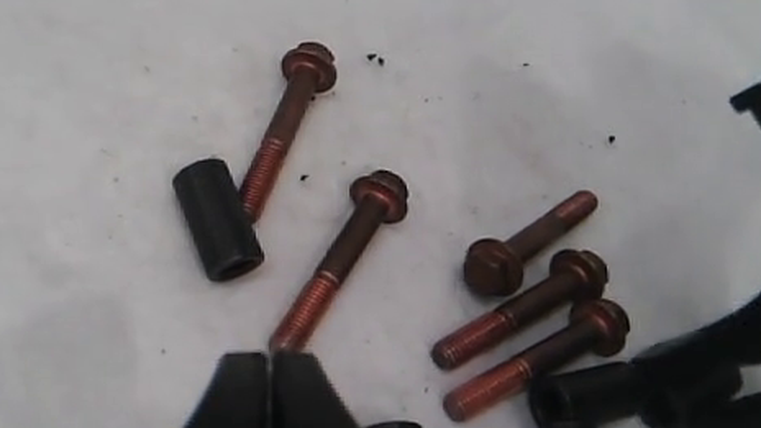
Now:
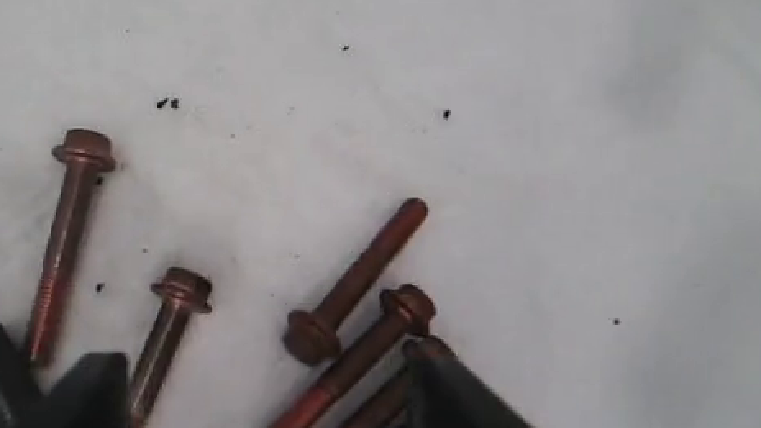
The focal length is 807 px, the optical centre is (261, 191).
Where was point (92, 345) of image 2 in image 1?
[292, 223]
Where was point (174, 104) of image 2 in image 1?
[380, 61]
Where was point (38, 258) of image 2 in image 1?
[254, 139]
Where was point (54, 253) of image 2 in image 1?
[276, 130]
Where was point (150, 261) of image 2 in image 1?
[347, 172]
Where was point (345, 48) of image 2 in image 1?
[524, 65]
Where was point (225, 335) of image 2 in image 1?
[407, 254]
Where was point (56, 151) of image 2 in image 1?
[286, 58]
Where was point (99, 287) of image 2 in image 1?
[303, 178]
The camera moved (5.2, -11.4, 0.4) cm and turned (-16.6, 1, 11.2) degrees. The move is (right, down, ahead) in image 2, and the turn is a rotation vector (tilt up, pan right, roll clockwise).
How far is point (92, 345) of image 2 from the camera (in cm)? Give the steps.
In image 1: (292, 223)
Lens distortion: small
Corrected for the turn = (292, 223) rotated by (16.6, -1, -11.2) degrees = (261, -19)
Parallax in y = -19 - 345 = -364 px
Pixels from centre = -19 - 191 = -210 px
Depth = (focal length · move down - pixels from centre · move ahead) / parallax = (807 · (-11.4) - (-210) · 0.4) / (-364) = (-9199.8 - (-84)) / (-364) = -9115.8 / (-364) = 25.0 cm
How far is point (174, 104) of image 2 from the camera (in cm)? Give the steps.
In image 1: (380, 61)
Lens distortion: small
Corrected for the turn = (380, 61) rotated by (16.6, -1, -11.2) degrees = (322, -219)
Parallax in y = -219 - 104 = -323 px
Pixels from centre = -219 - 191 = -410 px
Depth = (focal length · move down - pixels from centre · move ahead) / parallax = (807 · (-11.4) - (-410) · 0.4) / (-323) = (-9199.8 - (-164)) / (-323) = -9035.8 / (-323) = 28.0 cm
